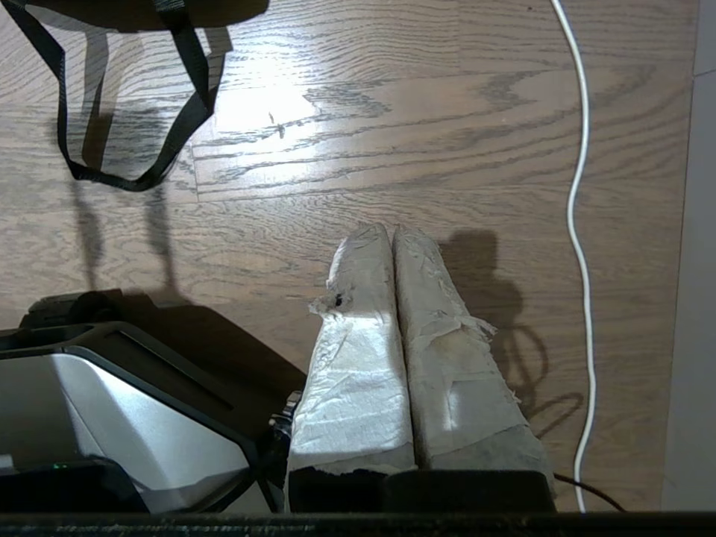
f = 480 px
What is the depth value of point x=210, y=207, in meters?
0.595
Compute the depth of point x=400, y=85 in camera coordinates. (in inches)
22.5
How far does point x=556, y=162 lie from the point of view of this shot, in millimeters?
588
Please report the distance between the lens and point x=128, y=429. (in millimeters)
413
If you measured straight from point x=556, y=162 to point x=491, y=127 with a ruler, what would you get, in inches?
3.5
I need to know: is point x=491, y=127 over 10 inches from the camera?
yep
